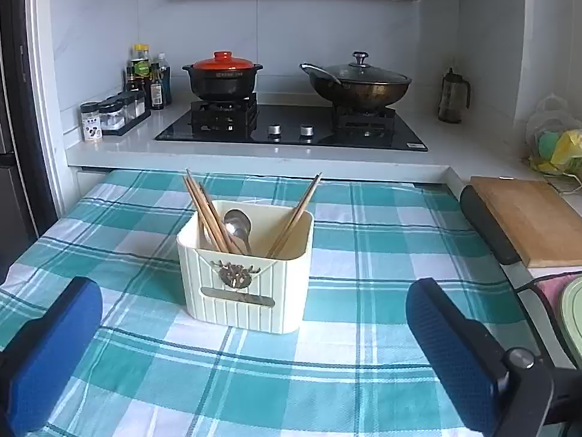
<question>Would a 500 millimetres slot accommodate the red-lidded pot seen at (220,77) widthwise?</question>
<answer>yes</answer>
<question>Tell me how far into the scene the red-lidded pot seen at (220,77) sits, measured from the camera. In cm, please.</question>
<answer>107.6 centimetres</answer>
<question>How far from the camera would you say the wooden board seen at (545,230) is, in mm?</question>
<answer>490 millimetres</answer>
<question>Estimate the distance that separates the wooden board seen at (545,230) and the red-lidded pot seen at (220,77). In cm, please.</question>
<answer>92.3 centimetres</answer>
